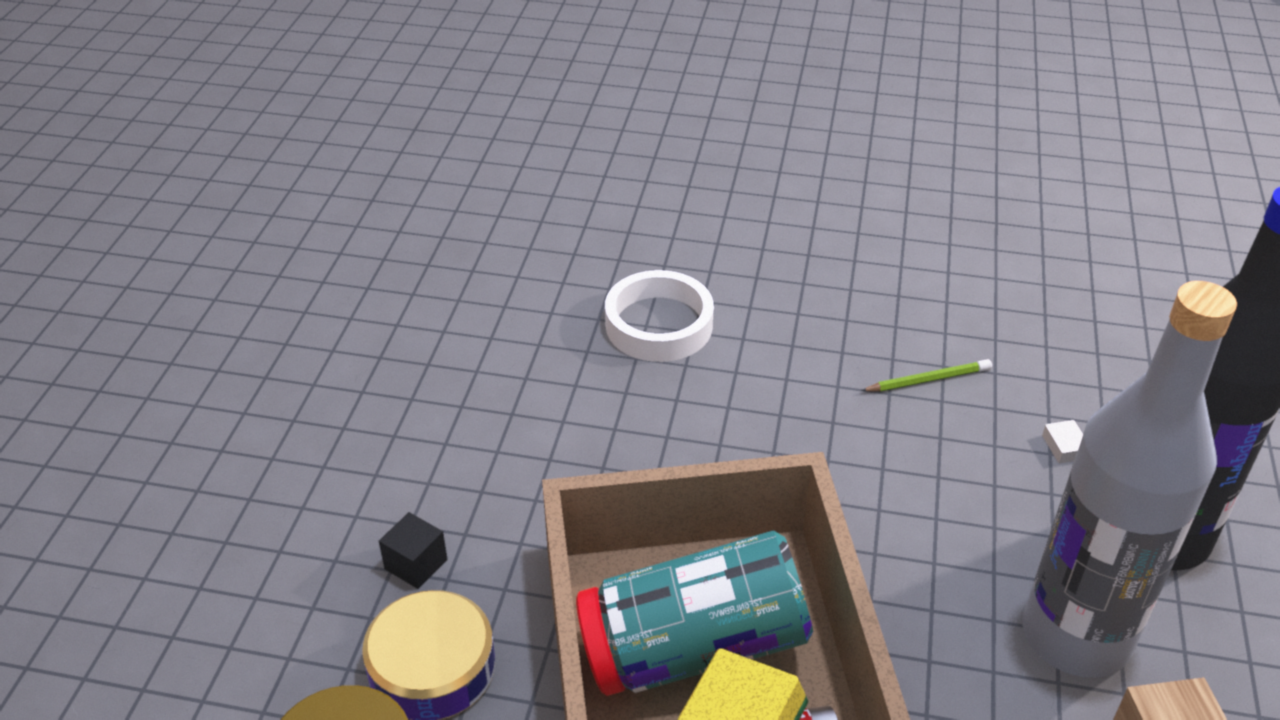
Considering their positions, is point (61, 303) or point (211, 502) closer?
point (211, 502)

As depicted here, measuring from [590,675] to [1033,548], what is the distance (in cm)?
34.1

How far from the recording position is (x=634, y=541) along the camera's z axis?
0.95m

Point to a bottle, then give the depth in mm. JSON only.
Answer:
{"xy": [1130, 498], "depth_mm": 758}

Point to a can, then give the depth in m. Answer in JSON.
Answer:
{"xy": [430, 654], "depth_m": 0.847}

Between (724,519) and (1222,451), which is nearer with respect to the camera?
(1222,451)

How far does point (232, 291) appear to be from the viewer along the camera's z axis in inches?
46.10

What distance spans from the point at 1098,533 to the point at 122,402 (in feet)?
2.49

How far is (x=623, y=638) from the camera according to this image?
81.3 centimetres

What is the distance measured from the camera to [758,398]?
1071mm

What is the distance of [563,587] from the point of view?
837mm

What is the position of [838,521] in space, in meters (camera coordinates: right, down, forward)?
(0.134, 0.109, 0.878)

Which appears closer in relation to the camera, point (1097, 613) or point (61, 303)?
point (1097, 613)

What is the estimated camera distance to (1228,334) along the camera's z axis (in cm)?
81.2

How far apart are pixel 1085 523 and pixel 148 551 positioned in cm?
65.3

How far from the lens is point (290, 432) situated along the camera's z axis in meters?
1.04

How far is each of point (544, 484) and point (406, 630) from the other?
0.441ft

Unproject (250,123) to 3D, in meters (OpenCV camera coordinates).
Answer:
(-0.411, -0.250, 1.373)

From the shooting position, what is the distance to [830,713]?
80.3 centimetres
